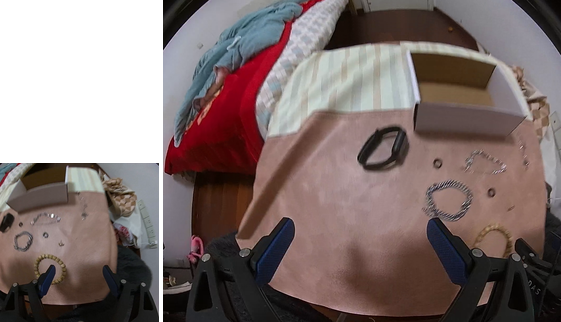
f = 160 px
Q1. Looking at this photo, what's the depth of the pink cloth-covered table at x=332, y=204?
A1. 221 millimetres

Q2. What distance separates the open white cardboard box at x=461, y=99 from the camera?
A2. 236 millimetres

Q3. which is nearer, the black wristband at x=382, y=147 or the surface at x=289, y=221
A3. the surface at x=289, y=221

